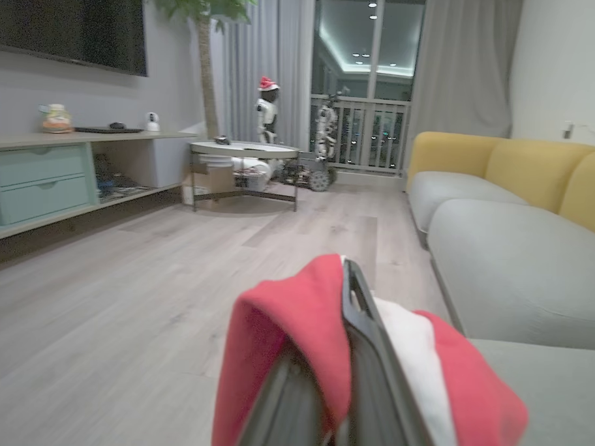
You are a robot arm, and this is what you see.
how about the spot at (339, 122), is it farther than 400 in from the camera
nope
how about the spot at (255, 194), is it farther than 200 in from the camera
nope
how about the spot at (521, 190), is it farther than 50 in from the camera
yep
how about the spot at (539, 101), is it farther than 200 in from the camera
nope
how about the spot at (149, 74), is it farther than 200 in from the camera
nope
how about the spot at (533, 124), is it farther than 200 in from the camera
nope
